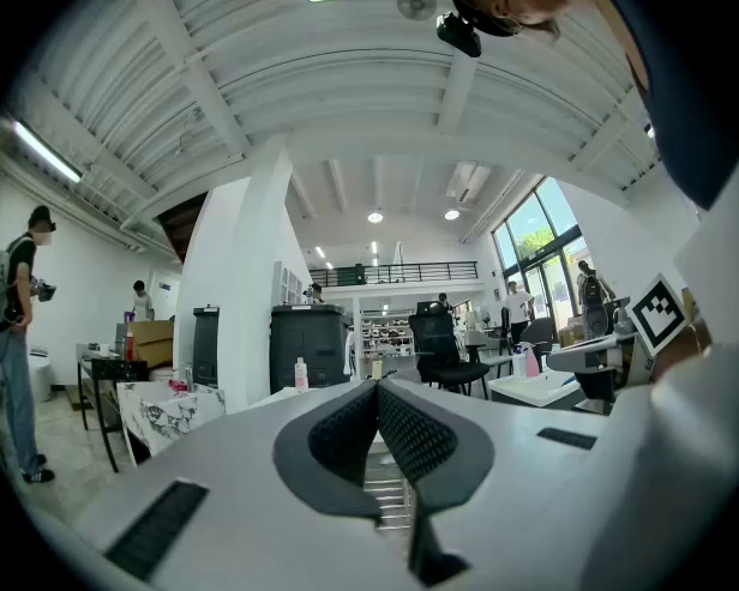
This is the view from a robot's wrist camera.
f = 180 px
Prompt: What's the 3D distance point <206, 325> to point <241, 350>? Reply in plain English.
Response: Best guess: 644 mm.

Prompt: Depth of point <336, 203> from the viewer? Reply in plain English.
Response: That's 6365 mm.

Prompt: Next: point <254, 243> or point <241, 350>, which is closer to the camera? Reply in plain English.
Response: Point <241, 350> is nearer the lens.

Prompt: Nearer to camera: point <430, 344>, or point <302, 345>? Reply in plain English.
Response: Point <302, 345> is closer to the camera.

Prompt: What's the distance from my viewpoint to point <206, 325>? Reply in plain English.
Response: 1130 mm.

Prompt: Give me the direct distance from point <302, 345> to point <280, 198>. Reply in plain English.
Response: Around 1128 mm, point to point.

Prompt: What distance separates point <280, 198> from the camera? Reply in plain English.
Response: It's roughly 1242 mm from the lens.

